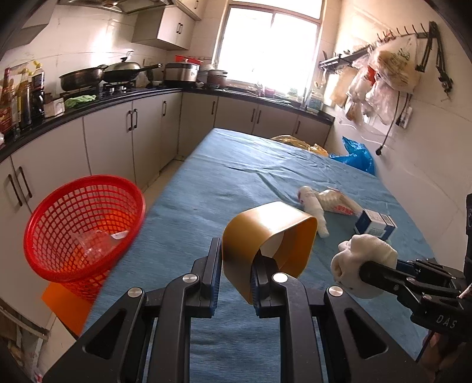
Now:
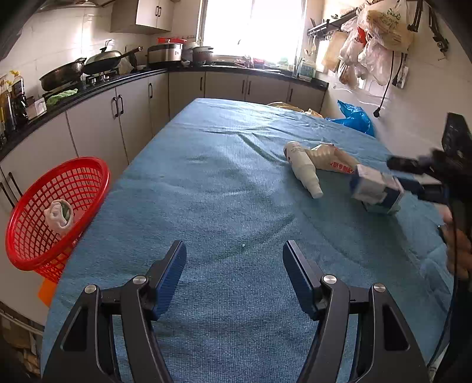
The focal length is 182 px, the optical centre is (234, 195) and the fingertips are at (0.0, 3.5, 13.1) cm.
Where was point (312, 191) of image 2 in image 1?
[320, 232]
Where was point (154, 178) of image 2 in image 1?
[188, 210]
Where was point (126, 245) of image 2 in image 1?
[169, 269]
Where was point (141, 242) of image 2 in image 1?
[184, 267]
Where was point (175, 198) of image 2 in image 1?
[209, 231]
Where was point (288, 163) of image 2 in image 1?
[300, 205]
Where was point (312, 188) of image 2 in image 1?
[320, 229]
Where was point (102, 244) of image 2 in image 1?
[145, 266]
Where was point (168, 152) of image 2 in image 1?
[197, 185]
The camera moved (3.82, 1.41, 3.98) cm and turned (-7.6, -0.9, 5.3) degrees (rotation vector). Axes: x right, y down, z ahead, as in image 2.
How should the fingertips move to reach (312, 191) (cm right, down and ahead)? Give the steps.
Same point in image 1: (320, 232)
Lens distortion: too large to triangulate
Estimated depth ≈ 20.7 cm
Right of the camera ≈ 9.5 cm
Down from the camera ≈ -0.5 cm
From the fingertips = (right, down, depth) − fingertips = (9.5, -0.5, 20.7) − (0.0, 3.5, 13.1) = (9.5, -4.0, 7.6) cm
Between the fingers? no
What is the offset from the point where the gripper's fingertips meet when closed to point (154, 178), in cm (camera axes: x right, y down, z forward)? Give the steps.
Same point in image 1: (188, 210)
Lens distortion: too large to triangulate
Estimated depth ≈ 20.2 cm
Right of the camera ≈ -9.7 cm
Down from the camera ≈ -2.0 cm
From the fingertips = (right, down, depth) − fingertips = (-9.7, -2.0, 20.2) − (0.0, 3.5, 13.1) = (-9.7, -5.5, 7.1) cm
Between the fingers? no
